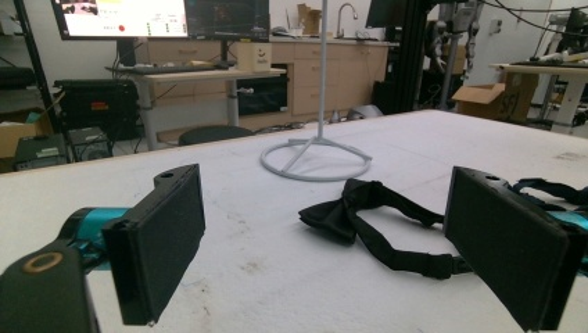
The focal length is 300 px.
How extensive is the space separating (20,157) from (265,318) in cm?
142.8

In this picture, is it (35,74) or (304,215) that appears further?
(35,74)

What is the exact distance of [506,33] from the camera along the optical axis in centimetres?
415.3

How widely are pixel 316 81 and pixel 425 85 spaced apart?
4.330ft

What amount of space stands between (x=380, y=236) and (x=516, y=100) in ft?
8.266

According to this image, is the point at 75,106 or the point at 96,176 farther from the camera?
the point at 75,106

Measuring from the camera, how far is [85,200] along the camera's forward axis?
27.2cm

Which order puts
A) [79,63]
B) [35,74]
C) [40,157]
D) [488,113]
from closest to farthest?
[40,157], [488,113], [35,74], [79,63]

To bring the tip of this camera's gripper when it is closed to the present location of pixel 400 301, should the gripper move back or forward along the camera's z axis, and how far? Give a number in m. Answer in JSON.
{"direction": "forward", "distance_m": 0.057}

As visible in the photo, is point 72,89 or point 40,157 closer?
point 40,157

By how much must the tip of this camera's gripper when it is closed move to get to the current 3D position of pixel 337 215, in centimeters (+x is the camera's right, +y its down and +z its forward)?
(2.4, 3.1, 11.9)

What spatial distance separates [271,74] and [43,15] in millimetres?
1996

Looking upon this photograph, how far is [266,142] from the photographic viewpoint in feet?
1.464

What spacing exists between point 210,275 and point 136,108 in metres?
2.687

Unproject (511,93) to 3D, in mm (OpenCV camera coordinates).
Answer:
(1505, -505, 2072)

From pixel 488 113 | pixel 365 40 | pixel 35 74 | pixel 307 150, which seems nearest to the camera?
pixel 307 150

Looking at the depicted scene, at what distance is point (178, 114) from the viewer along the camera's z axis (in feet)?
5.983

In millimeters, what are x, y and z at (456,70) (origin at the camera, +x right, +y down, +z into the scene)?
(2008, -1188, 3693)

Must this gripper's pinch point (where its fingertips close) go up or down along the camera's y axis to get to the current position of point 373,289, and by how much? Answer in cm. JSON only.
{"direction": "down", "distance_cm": 6.6}

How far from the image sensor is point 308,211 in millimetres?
237

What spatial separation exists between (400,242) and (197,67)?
157.5 cm

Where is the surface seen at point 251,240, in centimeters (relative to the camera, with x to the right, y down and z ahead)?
(-3.1, 5.5, 22.2)

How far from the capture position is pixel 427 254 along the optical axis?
18.7 centimetres

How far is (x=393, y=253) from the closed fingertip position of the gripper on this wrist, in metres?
0.106

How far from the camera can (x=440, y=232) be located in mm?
238

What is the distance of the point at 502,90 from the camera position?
2.016 meters

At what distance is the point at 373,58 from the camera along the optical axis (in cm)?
336.3
